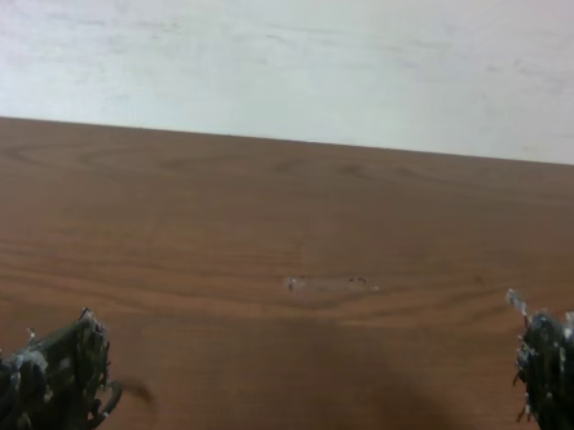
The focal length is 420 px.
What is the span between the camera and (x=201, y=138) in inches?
23.28

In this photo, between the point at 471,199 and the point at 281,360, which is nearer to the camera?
the point at 281,360

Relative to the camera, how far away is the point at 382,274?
378mm

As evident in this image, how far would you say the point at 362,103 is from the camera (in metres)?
0.583

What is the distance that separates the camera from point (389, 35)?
0.534 metres

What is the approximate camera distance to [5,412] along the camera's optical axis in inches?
2.64

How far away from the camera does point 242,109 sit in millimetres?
589

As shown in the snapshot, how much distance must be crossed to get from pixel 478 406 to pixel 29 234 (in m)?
0.393

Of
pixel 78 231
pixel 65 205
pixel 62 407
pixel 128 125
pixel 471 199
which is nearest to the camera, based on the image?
pixel 62 407

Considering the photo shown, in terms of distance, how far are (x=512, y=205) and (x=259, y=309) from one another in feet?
1.162

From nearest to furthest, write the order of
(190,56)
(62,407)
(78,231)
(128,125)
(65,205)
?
(62,407) < (78,231) < (65,205) < (190,56) < (128,125)

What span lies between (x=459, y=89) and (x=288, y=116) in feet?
0.790

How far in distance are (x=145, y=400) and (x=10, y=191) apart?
0.304 metres

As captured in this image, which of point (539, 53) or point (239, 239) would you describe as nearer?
point (239, 239)

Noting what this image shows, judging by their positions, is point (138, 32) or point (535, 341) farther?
point (138, 32)

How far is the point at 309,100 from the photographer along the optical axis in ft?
1.905

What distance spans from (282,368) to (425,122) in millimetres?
439

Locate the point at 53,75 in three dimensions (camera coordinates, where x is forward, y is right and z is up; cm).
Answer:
(56.9, -31.3, 18.8)

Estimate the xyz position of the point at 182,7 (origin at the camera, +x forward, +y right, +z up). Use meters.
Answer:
(0.521, -0.129, 0.260)

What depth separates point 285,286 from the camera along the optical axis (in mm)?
355

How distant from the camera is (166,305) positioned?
1.076ft

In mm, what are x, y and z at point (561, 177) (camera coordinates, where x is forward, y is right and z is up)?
(583, 396, 54)

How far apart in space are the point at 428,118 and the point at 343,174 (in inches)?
6.59
